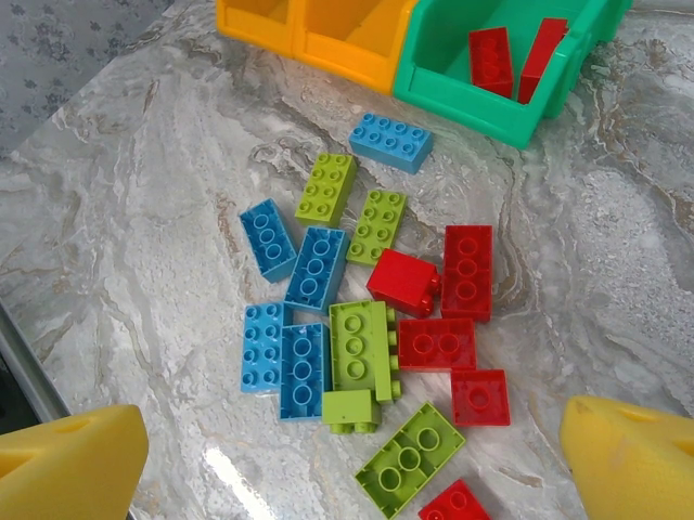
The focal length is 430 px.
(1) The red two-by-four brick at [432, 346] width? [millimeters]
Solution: Close to 33 mm.
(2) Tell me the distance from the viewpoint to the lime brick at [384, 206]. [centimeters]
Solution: Looks like 33.8 cm.
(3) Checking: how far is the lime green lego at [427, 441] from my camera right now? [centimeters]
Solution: Approximately 25.4 cm.
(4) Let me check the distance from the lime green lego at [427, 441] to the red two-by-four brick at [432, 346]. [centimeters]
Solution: About 5.7 cm, straight-line.
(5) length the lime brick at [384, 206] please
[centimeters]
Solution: around 6.1 cm
